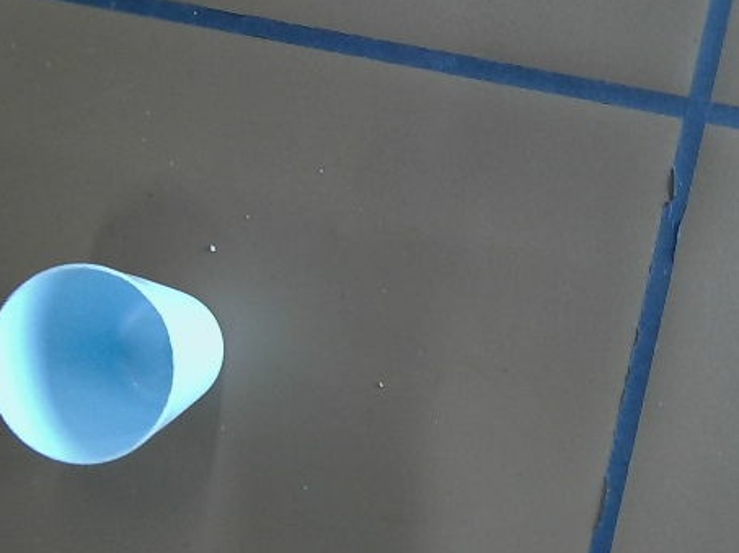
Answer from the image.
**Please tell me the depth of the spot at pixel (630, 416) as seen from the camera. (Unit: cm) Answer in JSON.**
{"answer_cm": 34.8}

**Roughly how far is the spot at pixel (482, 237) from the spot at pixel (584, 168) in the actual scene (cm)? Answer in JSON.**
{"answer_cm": 5.8}

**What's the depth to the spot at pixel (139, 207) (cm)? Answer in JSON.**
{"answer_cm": 38.5}

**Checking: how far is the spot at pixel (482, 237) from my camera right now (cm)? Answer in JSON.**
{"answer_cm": 35.9}

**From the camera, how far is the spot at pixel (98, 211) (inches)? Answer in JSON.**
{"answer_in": 15.3}

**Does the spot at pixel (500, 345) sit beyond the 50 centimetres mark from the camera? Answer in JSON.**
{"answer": false}

